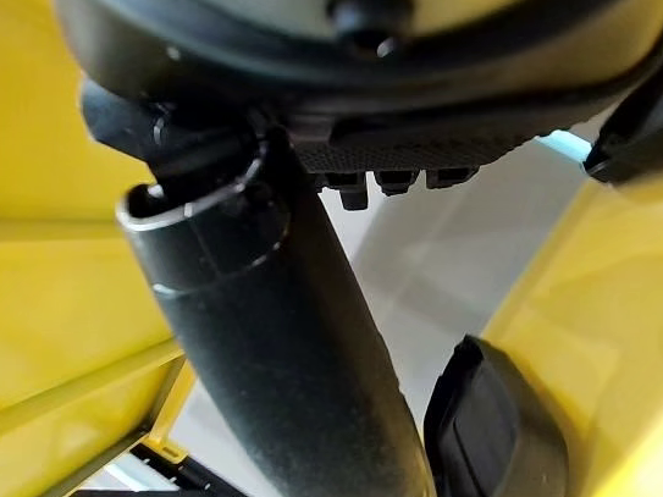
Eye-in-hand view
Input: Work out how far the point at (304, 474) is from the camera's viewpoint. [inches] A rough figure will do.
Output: about 3 inches
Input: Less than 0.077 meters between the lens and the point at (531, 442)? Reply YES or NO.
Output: NO
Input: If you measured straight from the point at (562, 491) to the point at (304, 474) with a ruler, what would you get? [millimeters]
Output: about 180 millimeters
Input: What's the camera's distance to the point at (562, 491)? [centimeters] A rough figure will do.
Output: about 18 centimeters
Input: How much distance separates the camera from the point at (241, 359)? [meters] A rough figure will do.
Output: about 0.06 meters
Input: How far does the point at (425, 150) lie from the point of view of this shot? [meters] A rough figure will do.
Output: about 0.07 meters
